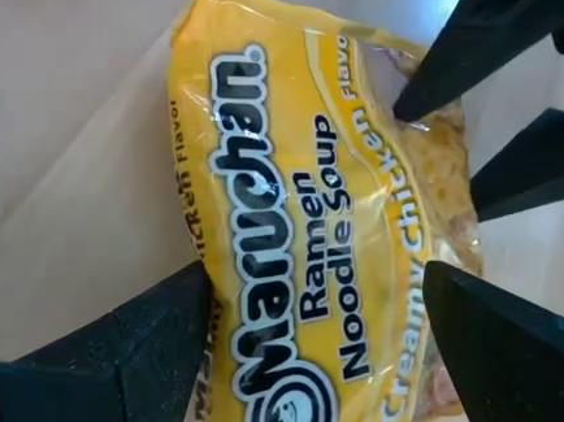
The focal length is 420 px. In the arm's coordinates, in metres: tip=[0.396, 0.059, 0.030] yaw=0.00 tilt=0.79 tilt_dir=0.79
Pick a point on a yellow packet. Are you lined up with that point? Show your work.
Yellow packet: at (313, 239)
Going straight down, the gripper lands at: (315, 276)
Error right in the picture ≈ 0.001 m
Error up in the picture ≈ 0.009 m
Picture right, in the arm's axes = (cos(yaw), sin(yaw)) = (cos(0.00), sin(0.00)) = (1.000, 0.000)
Picture up, in the arm's axes = (-sin(yaw), cos(yaw)) = (0.000, 1.000)
Move = error right · picture right + error up · picture up = 0.001 · (1.000, 0.000) + 0.009 · (0.000, 1.000) = (0.001, 0.009) m
Goal = tip + move = (0.396, 0.059) + (0.001, 0.009) = (0.397, 0.068) m
Length of the move = √(0.001² + 0.009²) = 0.009 m
Lined up (within 0.02 m)? 0.009 < 0.02, so yes
